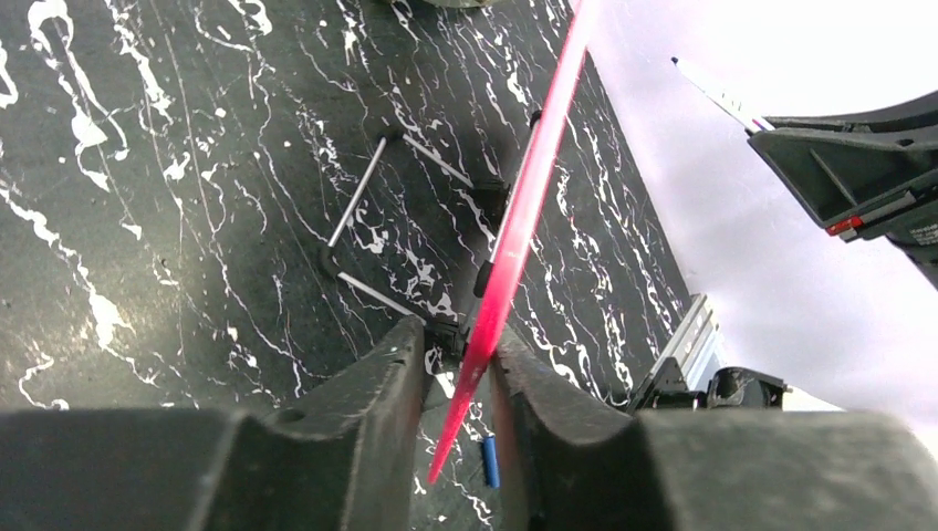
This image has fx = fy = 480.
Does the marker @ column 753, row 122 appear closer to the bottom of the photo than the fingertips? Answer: No.
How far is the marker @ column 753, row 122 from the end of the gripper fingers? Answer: Around 28.6 centimeters to the marker @ column 753, row 122.
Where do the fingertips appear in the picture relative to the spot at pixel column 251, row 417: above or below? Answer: The fingertips appear above the spot at pixel column 251, row 417 in the picture.
